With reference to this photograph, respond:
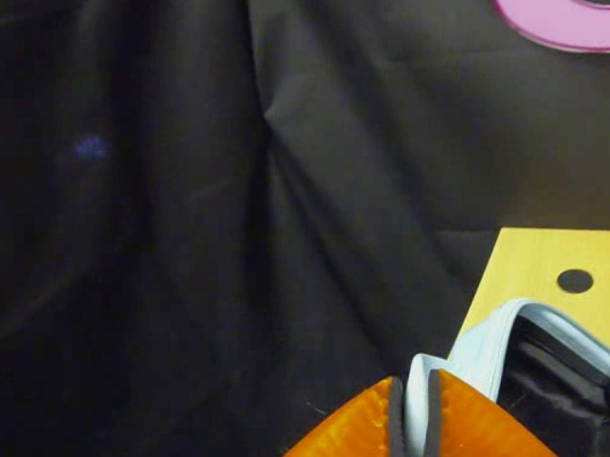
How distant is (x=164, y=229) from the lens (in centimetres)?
59.9

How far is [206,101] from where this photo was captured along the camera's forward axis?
1.973 ft

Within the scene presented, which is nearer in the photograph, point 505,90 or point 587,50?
point 587,50

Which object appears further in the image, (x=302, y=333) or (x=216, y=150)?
(x=302, y=333)

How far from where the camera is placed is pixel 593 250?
1.562ft

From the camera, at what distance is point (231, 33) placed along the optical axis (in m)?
0.589

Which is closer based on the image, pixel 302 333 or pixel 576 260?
pixel 576 260

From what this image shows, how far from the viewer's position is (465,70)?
488 mm

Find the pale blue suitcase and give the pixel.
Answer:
[495, 338]

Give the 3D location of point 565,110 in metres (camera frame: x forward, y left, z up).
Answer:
(0.431, -0.356, 0.192)

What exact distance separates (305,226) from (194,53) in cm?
40.6

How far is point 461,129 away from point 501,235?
0.225m

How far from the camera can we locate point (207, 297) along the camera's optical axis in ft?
2.120

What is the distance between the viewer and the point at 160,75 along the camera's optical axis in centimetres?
54.9

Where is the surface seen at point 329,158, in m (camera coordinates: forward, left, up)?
(0.689, -0.041, 0.143)

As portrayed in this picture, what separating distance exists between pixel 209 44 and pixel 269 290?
499mm

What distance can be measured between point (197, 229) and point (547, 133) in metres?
0.577

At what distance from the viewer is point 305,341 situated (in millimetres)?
744
